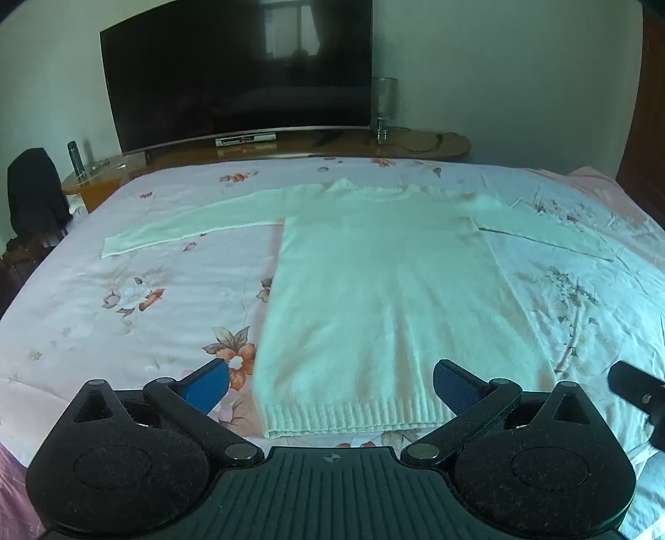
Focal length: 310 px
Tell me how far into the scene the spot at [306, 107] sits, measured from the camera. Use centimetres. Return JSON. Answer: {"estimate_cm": 111.2}
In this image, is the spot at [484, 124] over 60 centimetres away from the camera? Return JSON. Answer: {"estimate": true}
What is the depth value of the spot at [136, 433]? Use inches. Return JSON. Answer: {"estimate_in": 2.3}
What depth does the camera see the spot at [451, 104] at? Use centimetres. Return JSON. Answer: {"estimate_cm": 126.9}
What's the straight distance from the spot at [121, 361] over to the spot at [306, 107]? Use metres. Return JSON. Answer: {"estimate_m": 1.154}
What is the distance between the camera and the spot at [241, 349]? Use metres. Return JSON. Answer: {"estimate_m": 0.356}
